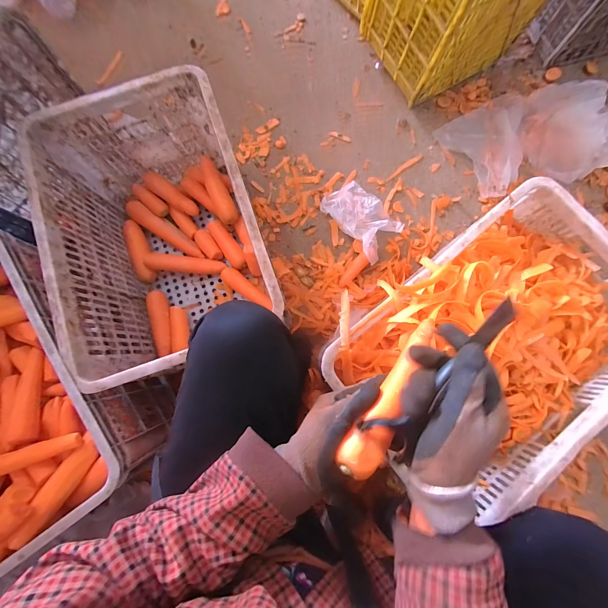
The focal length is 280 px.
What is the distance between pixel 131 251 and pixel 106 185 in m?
0.166

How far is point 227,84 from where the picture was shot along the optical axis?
82.4 cm

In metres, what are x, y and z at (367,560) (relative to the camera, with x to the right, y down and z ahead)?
(0.080, 0.324, 0.358)

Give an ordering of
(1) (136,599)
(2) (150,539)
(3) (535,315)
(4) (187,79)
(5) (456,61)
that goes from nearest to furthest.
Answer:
(1) (136,599) → (2) (150,539) → (3) (535,315) → (4) (187,79) → (5) (456,61)

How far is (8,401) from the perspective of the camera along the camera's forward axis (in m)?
0.481

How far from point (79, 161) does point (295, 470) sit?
2.392 ft

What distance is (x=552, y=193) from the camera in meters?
0.494

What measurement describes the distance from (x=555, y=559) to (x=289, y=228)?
0.741m

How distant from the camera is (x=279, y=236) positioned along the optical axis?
75.7 cm

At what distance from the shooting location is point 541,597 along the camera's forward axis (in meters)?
0.329

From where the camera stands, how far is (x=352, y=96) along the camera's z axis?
82.6 centimetres

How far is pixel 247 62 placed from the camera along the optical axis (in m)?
0.844

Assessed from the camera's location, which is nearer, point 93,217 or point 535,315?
point 535,315

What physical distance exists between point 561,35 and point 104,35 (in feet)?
4.259

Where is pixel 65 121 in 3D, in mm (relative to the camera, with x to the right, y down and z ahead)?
(-438, -334, 520)

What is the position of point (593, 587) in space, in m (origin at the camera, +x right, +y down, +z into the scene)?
(0.314, 0.307, 0.308)

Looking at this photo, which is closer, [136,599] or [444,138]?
[136,599]

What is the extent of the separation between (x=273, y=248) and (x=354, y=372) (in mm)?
403

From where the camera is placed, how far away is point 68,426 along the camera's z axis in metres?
0.457

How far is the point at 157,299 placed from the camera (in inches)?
26.86

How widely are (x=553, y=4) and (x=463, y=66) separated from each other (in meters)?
0.275

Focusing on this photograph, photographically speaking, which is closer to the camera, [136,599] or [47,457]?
[136,599]

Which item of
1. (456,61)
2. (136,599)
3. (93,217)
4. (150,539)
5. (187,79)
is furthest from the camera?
(456,61)
